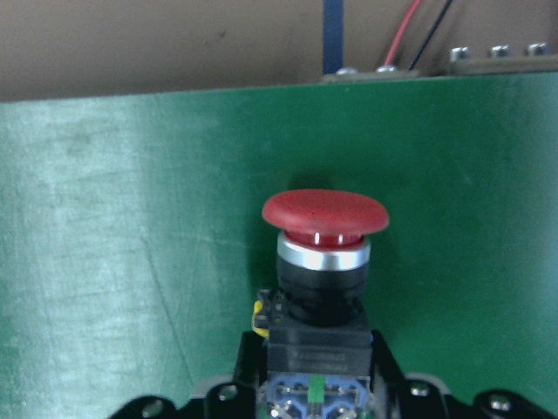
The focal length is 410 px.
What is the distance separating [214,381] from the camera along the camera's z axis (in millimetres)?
120

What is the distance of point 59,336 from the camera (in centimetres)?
16.8

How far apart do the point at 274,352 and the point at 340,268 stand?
3.5cm

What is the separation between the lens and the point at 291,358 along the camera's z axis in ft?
0.439

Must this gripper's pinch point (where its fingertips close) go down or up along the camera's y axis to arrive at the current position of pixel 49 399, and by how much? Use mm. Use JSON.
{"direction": "down", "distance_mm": 24}

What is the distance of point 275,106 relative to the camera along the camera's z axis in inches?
5.90

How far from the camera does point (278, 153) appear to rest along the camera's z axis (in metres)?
0.154

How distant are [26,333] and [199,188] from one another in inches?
3.76

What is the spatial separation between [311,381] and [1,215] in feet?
0.435

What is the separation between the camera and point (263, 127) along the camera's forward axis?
0.152 metres

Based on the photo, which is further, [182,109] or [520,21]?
[520,21]

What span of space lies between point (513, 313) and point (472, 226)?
43mm

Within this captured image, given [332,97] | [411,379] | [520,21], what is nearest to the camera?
[411,379]

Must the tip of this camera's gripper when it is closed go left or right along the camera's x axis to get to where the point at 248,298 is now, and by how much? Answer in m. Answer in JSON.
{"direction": "left", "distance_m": 0.025}

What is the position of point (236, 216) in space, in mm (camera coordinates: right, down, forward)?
(-17, 3, 160)

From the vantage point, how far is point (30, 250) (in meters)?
0.160

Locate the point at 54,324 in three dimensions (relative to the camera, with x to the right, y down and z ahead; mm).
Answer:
(-93, 47, 167)

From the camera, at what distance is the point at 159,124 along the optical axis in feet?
0.494

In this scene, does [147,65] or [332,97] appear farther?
[147,65]

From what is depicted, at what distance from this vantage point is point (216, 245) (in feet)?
0.532

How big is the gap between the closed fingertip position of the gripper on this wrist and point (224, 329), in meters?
0.037

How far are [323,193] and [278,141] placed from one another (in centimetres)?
2.7

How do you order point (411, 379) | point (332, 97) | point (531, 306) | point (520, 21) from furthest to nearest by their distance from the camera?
point (520, 21)
point (531, 306)
point (332, 97)
point (411, 379)

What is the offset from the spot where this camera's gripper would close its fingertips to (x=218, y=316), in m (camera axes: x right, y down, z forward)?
(-0.038, -0.013, 0.008)

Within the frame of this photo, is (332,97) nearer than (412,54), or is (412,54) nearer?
(332,97)

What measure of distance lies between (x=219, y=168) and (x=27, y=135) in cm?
7.2

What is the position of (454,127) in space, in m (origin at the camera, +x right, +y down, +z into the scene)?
(0.066, -0.031, 0.154)
